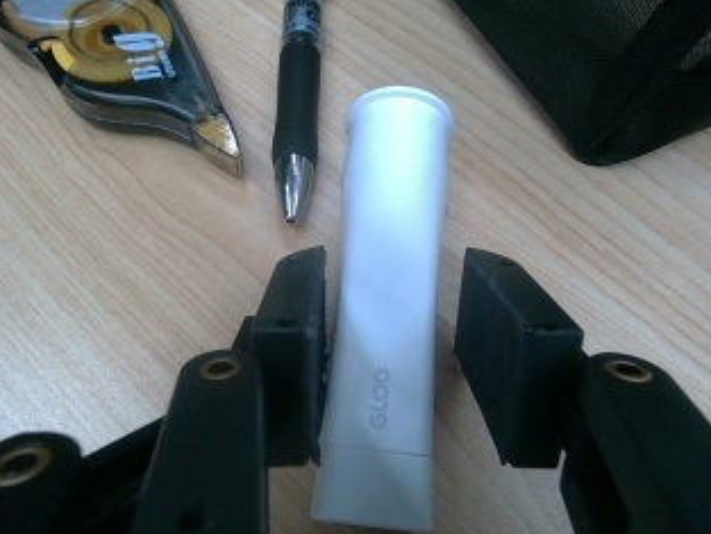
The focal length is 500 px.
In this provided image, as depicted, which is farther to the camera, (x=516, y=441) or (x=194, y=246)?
(x=194, y=246)

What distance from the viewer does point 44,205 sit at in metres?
0.121

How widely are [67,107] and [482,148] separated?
116mm

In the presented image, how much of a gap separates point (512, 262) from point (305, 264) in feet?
0.122

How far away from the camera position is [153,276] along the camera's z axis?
11.6 centimetres

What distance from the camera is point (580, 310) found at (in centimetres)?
12.0

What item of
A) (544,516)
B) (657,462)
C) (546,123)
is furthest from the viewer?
(546,123)

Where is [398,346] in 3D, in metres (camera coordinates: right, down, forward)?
(0.007, 0.014, 0.087)

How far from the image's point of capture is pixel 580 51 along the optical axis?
0.121 metres

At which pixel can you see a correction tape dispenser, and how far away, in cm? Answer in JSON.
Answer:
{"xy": [107, 53], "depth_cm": 12.6}

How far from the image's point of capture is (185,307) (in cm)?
11.3

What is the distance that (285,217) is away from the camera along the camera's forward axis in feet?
0.385

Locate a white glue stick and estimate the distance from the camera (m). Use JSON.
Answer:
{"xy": [387, 278], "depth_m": 0.090}

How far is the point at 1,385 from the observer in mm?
103

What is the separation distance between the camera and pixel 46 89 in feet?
0.447

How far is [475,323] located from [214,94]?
0.087 meters

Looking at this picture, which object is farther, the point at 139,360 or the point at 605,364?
the point at 139,360

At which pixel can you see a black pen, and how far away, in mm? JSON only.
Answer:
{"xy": [298, 98], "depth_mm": 130}

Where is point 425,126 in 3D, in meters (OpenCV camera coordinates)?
(0.014, -0.029, 0.100)

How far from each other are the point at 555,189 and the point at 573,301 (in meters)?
0.032
